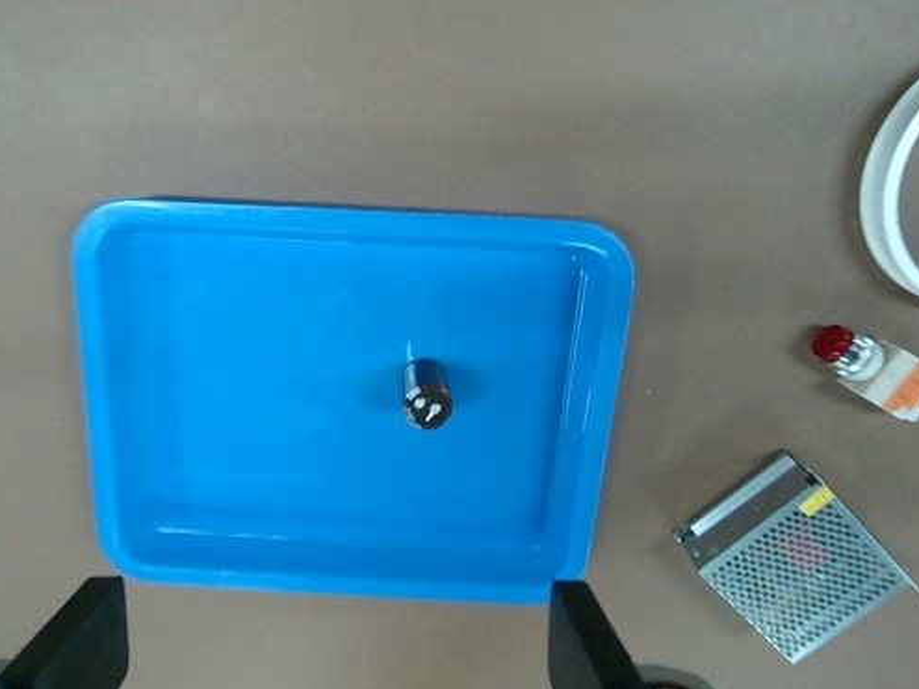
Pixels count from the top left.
Is the straight-line distance between the gripper's fingertips and the blue tray at <251, 331> at most 60 cm?

Yes

From the gripper, is the curved white strip toward the right or left edge of the image?

right

Avoiding the curved white strip: gripper up or down in frame?

down

If the camera-carrying gripper advances 11 cm, do the fingertips stop short of the point even with the curved white strip?

Yes

